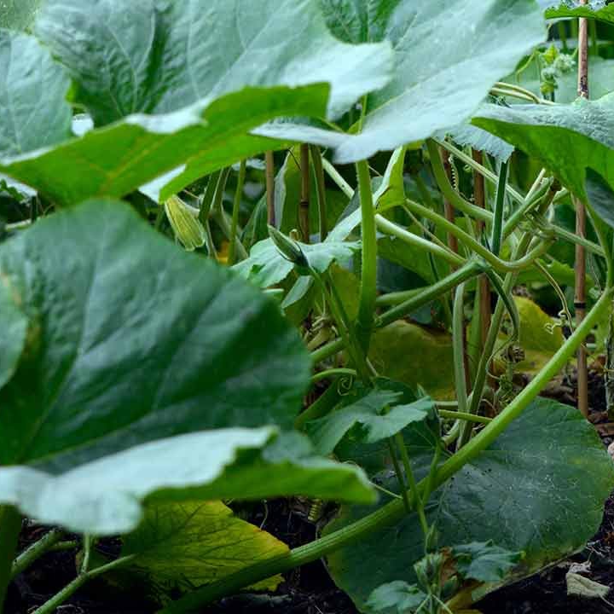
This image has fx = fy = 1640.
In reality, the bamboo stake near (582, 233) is 0.01 meters wide.
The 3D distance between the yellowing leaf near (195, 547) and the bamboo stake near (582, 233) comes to 0.51 meters.
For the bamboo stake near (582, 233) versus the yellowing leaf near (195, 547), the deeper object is the bamboo stake.
